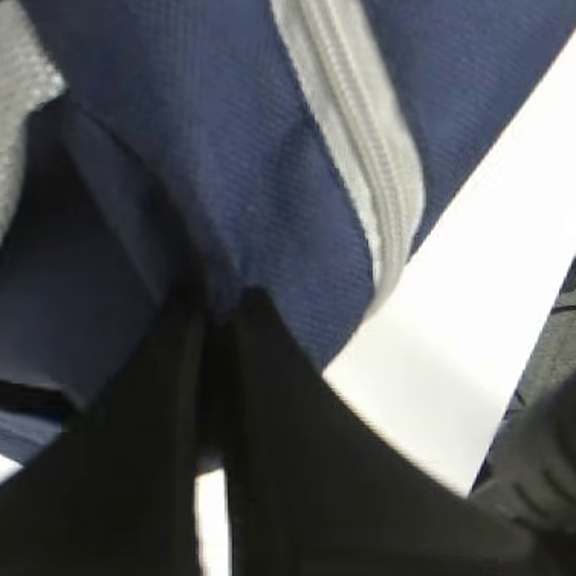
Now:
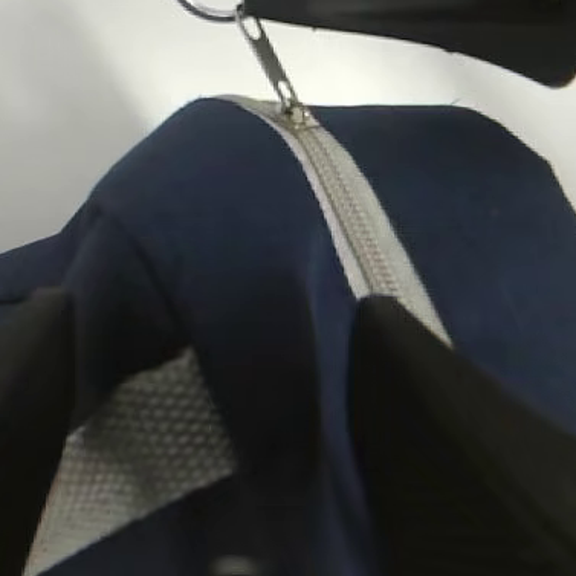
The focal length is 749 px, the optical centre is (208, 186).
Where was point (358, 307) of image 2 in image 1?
on the gripper
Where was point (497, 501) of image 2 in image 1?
on the gripper
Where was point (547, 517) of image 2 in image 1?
on the gripper
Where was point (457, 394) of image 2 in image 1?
on the gripper
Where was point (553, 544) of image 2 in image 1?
on the gripper
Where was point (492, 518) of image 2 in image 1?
on the gripper
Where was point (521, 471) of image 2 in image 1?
on the gripper
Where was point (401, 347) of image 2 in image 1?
on the gripper
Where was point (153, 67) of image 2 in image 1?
out of view
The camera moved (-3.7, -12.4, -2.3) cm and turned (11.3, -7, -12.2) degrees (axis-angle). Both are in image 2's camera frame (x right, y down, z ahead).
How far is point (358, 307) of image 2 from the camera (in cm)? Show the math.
Same point in image 1: it moves with the camera, so can't triangulate
Depth ≈ 11.6 cm
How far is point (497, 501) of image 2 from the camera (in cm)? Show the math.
Same point in image 1: it moves with the camera, so can't triangulate
Depth ≈ 6.8 cm
